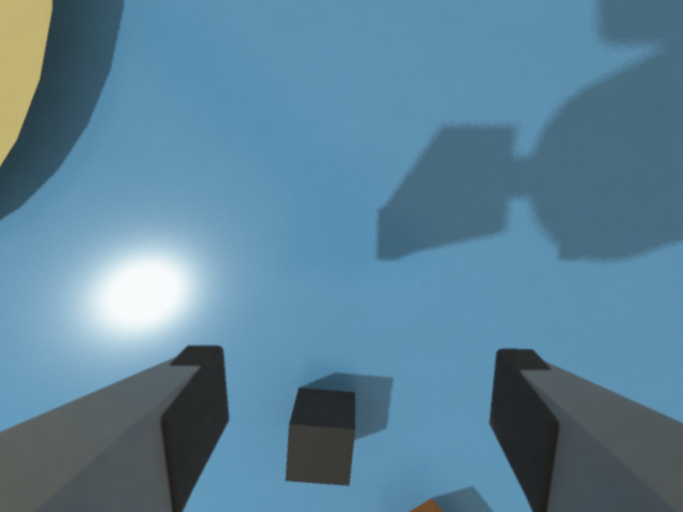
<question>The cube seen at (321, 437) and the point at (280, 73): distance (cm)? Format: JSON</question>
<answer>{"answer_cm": 13.8}</answer>
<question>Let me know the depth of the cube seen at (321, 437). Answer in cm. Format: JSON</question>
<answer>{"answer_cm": 14.4}</answer>
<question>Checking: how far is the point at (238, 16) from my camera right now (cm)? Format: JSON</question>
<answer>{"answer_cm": 13.8}</answer>
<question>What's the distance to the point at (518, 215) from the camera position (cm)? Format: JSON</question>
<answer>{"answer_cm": 14.9}</answer>
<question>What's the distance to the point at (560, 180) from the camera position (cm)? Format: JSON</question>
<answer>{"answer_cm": 14.6}</answer>
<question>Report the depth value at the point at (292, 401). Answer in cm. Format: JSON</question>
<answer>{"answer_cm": 16.9}</answer>
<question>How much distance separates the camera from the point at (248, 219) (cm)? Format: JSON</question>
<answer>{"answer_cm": 15.3}</answer>
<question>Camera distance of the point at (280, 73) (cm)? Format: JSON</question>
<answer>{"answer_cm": 14.1}</answer>
